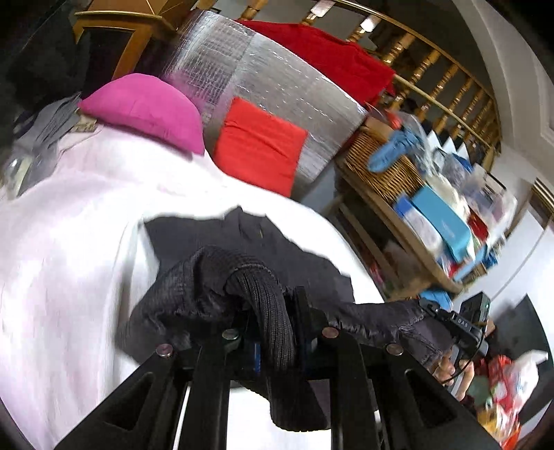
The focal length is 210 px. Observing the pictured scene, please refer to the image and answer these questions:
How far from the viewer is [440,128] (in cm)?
114.1

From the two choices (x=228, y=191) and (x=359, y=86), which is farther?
(x=359, y=86)

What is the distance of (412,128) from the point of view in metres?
0.681

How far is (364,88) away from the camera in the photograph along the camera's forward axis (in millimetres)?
841

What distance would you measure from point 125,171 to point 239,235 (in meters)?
0.345

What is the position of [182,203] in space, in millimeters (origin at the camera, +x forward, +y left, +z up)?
(503, 238, 88)

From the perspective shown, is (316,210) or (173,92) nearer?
(173,92)

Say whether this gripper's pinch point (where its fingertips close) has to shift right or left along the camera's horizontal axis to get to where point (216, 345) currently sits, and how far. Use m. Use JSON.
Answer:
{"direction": "left", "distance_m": 0.022}

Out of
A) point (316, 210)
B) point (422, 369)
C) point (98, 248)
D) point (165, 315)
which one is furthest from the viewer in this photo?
point (316, 210)

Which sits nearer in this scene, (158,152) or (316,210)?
(158,152)

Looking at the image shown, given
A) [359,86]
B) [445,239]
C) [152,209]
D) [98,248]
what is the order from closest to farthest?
[98,248]
[152,209]
[445,239]
[359,86]

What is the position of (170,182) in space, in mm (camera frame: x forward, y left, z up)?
(495, 276, 144)

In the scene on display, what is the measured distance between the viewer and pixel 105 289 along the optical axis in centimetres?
22.9

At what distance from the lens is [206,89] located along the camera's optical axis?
0.739m

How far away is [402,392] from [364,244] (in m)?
1.177

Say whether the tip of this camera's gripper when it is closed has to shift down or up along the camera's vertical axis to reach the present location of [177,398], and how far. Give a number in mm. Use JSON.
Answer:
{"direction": "down", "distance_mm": 20}

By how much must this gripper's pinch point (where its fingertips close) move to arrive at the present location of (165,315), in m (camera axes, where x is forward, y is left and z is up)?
(0.003, 0.081, -0.023)

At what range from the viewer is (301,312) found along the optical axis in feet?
0.299

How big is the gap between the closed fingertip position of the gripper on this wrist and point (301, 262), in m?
0.406

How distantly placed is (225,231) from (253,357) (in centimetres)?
41.3

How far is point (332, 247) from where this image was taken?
0.786 metres

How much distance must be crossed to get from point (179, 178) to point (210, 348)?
1.766 ft

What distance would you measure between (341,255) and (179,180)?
0.613m

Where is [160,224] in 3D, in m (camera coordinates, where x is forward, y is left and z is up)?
(0.357, 0.216, 0.026)

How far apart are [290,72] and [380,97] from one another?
1.772 ft

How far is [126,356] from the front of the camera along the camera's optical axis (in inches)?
7.37

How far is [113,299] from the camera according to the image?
227 millimetres
